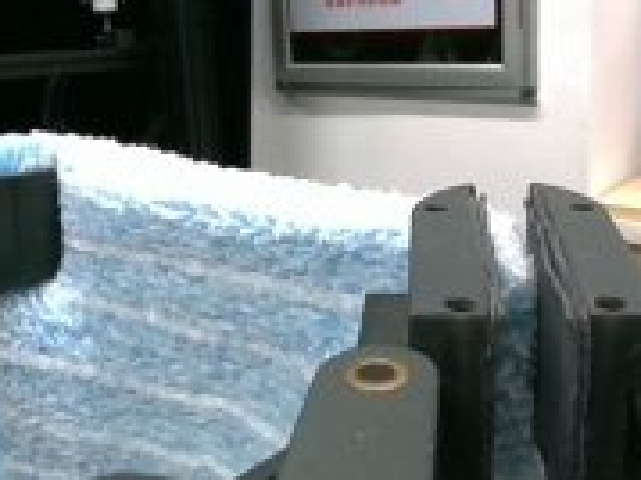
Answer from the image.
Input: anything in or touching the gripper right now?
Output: Looks like the fuzzy blue cloth, between the jaws.
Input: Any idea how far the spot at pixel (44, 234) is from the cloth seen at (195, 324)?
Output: about 46 mm
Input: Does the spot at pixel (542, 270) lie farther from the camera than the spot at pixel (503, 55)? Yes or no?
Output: no
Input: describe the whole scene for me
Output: A fluffy light blue cloth with pale stripes fills much of the view, with its top edge brightly lit. Dark gray gripper parts are in front of it on the right, and another dark piece pokes in from the left. Behind are a white wall with a silver-framed sign and a dark area on the left.
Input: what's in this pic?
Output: A close-up of dark gray gripper fingers by a fuzzy blue and white striped cloth, with a framed sign on a white wall behind.
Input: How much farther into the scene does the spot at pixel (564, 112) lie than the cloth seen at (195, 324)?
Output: about 1160 mm
